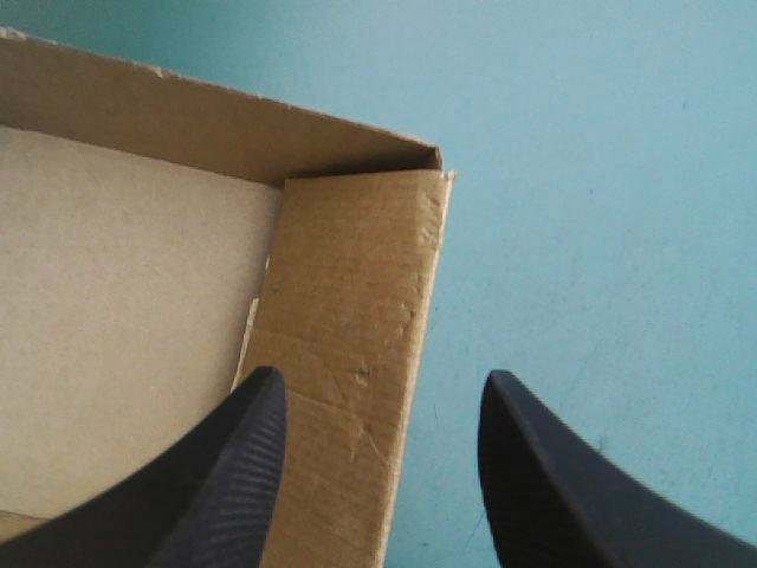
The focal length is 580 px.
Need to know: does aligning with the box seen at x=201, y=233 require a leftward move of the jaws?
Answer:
Yes
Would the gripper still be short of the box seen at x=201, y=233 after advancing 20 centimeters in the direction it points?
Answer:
No
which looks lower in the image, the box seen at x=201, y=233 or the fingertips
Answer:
The fingertips
